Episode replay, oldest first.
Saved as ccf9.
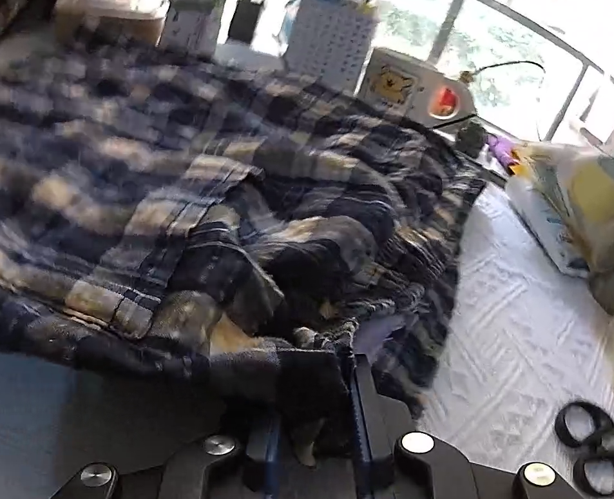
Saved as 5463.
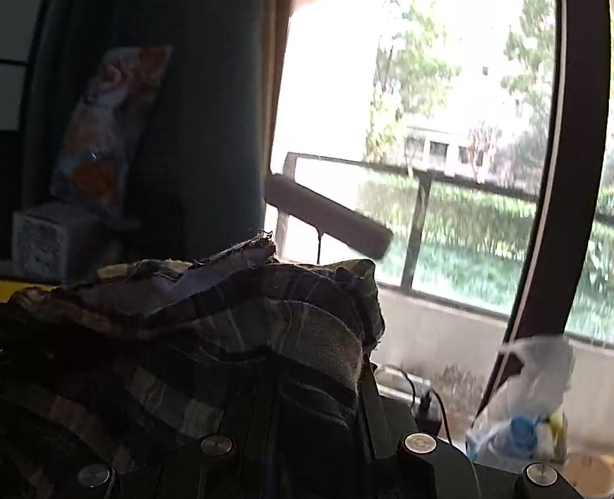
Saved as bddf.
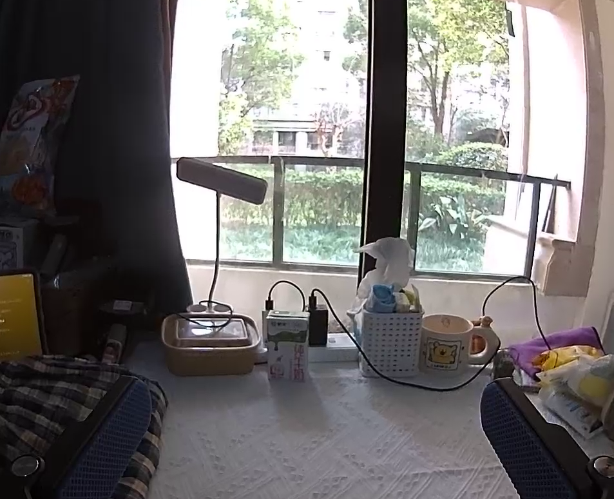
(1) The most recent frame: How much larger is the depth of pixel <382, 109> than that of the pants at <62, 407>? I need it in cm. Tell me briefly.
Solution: Depth-wise, pixel <382, 109> exceeds the pants at <62, 407> by 30.4cm.
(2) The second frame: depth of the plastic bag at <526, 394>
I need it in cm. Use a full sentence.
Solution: As far as I can tell, the plastic bag at <526, 394> is 39.6cm from the camera.
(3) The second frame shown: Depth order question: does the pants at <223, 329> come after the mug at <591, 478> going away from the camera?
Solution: no
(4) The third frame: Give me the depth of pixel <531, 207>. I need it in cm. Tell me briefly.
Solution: The camera's distance to pixel <531, 207> comes out to 208.4cm.
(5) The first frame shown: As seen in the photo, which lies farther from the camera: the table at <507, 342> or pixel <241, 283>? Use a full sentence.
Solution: Seen from the camera, of the table at <507, 342> and pixel <241, 283> the further one is the table at <507, 342>.
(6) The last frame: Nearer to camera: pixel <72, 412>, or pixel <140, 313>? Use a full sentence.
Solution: From the camera's viewpoint, the closer of pixel <72, 412> and pixel <140, 313> is pixel <72, 412>.
